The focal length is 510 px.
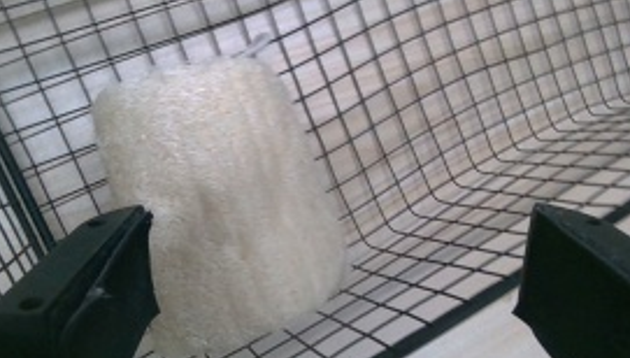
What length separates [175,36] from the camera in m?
0.186

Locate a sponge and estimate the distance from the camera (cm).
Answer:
[219, 203], 13.0 cm

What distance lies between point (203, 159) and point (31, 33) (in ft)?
0.287

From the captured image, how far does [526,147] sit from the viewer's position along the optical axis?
25.2 cm

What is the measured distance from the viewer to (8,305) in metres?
0.062

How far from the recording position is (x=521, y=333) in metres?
0.251

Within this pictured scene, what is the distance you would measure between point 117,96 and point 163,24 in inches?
2.45

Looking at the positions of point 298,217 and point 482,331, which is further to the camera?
point 482,331

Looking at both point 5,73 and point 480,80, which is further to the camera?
point 480,80

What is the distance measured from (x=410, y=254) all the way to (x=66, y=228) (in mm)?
141

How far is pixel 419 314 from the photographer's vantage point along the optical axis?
228mm

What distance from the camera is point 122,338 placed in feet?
0.265

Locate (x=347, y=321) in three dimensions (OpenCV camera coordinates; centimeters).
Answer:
(1.4, 6.1, 21.3)

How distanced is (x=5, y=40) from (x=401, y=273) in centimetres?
17.6

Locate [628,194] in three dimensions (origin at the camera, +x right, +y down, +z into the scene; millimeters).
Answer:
(170, 9, 281)

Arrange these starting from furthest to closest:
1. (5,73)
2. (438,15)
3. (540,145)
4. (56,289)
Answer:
(540,145)
(438,15)
(5,73)
(56,289)

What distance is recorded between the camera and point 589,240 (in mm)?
83

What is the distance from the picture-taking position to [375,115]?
0.219 m
